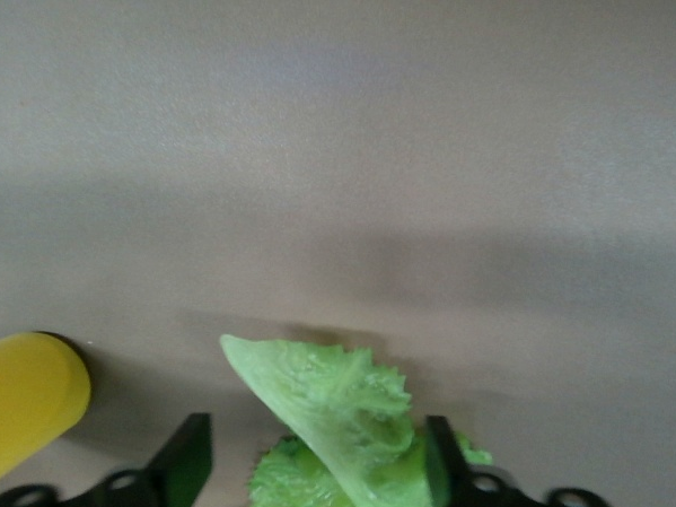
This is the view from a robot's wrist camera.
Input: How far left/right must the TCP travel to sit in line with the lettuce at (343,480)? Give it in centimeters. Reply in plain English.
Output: It's 0.8 cm to the right.
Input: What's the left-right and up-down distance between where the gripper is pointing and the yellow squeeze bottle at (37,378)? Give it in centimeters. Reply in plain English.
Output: It needs 10.7 cm to the left and 2.0 cm up.
